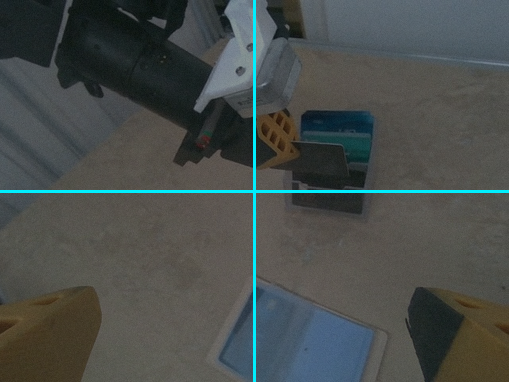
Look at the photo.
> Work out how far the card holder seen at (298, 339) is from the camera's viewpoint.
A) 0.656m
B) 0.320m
B
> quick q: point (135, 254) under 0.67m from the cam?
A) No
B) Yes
B
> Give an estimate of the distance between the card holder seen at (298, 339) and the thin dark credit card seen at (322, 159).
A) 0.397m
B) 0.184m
B
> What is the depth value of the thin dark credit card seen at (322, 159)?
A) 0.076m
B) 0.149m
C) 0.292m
C
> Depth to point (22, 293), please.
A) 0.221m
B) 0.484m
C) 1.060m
B
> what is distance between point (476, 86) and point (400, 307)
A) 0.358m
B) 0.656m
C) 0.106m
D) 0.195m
A
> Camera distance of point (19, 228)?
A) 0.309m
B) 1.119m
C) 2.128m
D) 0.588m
D
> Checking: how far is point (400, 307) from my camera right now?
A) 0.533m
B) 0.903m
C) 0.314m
C
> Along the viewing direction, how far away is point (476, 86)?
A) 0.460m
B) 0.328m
A
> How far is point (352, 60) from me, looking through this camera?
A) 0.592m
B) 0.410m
A
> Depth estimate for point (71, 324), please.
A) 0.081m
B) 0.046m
A
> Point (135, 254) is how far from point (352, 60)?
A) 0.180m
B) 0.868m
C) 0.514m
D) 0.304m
C
